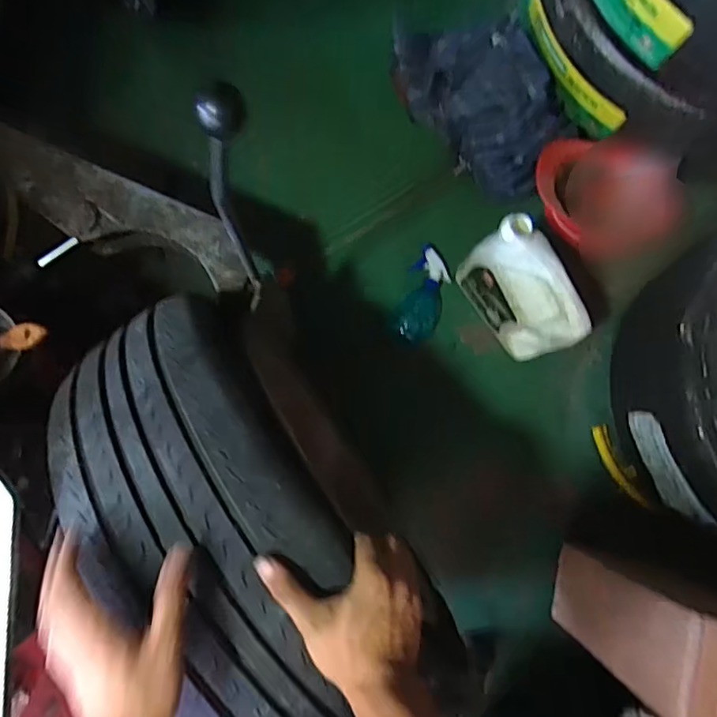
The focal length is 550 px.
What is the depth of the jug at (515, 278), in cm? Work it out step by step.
Edge pixels: (485, 237), (565, 349)
Physical size ≈ 24.1 cm
Size in pixels = √((565 - 485)² + (349 - 237)²) = 138 px
Distance = focal length · physical size / size in pixels = 550 · 24.1 / 138 = 96.1 cm
